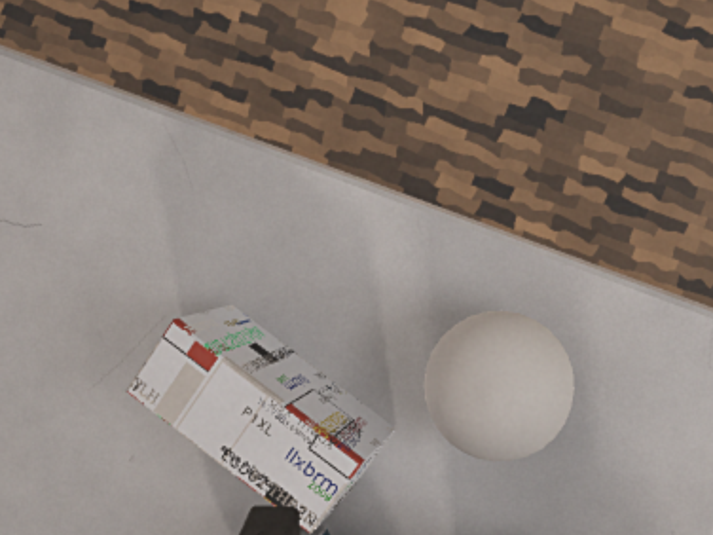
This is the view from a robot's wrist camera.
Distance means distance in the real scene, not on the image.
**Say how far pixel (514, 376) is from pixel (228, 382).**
91 mm

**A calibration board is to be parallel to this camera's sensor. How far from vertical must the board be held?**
75 degrees

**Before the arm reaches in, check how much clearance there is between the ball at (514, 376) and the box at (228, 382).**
21 mm

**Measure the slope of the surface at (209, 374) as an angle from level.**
0 degrees

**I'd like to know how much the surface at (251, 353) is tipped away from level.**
90 degrees

